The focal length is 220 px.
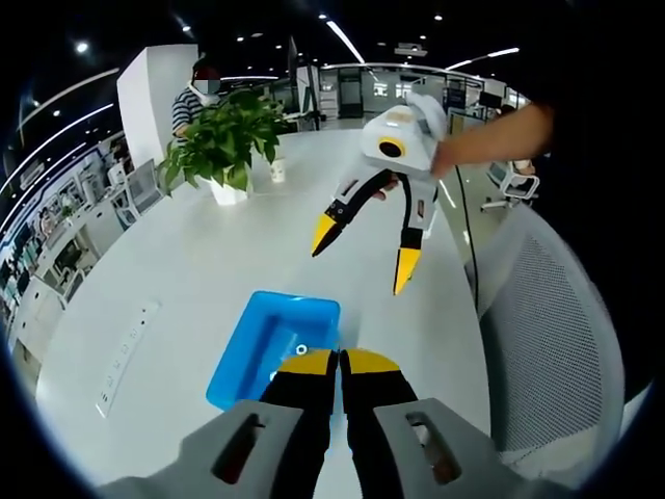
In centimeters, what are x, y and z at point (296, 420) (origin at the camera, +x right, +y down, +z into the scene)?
(-1.2, 5.0, 5.0)

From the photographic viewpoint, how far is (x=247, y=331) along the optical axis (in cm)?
25.9

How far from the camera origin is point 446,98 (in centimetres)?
416.7

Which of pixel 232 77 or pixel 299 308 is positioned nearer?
pixel 299 308

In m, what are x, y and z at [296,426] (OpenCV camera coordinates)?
(-0.011, 0.050, 0.047)

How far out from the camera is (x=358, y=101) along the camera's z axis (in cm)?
489.2

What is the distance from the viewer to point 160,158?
203.8 centimetres

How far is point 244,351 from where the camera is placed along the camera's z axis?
0.809 feet

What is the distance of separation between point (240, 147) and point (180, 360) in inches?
20.18

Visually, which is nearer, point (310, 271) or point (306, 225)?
point (310, 271)

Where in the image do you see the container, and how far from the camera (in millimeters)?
[244,355], 245 millimeters

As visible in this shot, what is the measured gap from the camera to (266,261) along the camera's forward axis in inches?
16.23

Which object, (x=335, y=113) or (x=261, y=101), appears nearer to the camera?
(x=261, y=101)

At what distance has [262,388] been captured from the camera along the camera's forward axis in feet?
0.736

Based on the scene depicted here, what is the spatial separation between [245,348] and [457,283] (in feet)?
1.128

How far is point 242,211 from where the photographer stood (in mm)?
587

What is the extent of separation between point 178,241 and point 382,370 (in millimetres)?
631

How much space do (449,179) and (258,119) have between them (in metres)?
2.809
